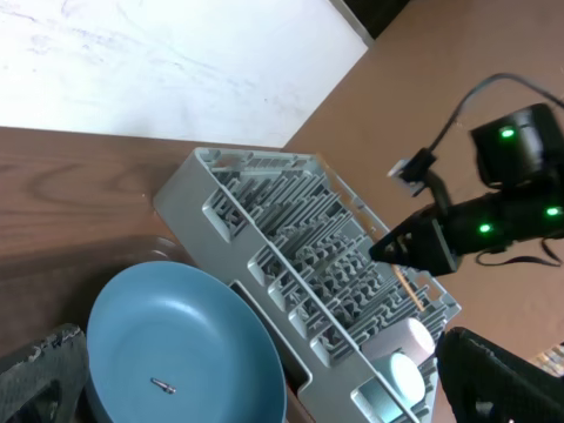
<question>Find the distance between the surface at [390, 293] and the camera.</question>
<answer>0.807 m.</answer>
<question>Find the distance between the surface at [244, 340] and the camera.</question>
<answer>0.417 m.</answer>
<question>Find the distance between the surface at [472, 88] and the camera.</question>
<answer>0.909 m.</answer>
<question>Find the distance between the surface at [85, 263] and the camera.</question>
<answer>0.384 m.</answer>
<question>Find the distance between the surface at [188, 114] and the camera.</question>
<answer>0.691 m.</answer>
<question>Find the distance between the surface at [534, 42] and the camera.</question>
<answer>0.851 m.</answer>
